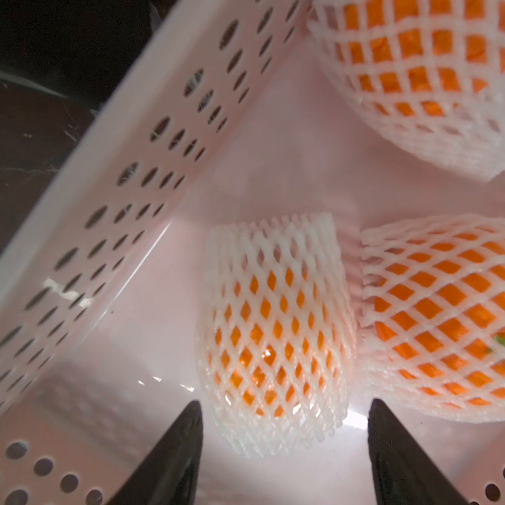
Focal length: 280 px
the pink basket @ (125, 209) separation from fingertips (mm): 82
